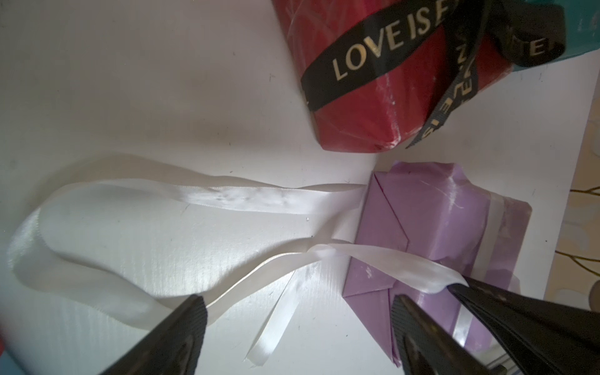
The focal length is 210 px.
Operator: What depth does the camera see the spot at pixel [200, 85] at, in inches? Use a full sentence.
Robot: From the lens, the spot at pixel [200, 85] is about 5.4 inches away.
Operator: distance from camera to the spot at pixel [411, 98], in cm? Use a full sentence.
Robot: From where the picture was taken, the spot at pixel [411, 98] is about 11.4 centimeters away.
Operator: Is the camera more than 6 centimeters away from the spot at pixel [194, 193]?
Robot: Yes
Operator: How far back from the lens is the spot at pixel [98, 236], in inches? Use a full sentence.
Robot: Relative to the camera, the spot at pixel [98, 236] sits at a depth of 5.0 inches.
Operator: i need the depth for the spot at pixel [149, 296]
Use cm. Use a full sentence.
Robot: From the lens, the spot at pixel [149, 296] is about 14.4 centimeters away.
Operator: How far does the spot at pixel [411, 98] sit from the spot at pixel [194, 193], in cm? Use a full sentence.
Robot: As the crow flies, the spot at pixel [194, 193] to the spot at pixel [411, 98] is 14.7 centimeters.
